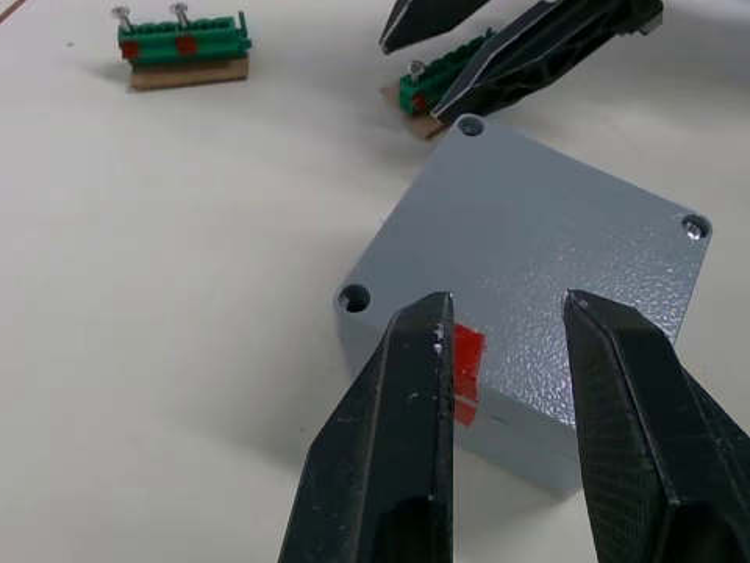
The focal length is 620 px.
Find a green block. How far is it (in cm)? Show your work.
Location: (149, 44)
Opposite edges: (120, 48), (247, 34)
Apparent span = sqrt((247 - 120)^2 + (48 - 34)^2) = 128 px
Real span: about 4.8 cm
Distance = focal length * real span / apparent span = 620 * 4.8 / 128 = 23.2 cm
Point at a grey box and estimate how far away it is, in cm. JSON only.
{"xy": [507, 224], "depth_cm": 16.4}
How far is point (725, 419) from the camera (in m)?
0.07
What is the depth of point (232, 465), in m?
0.18
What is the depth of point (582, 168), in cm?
17.5
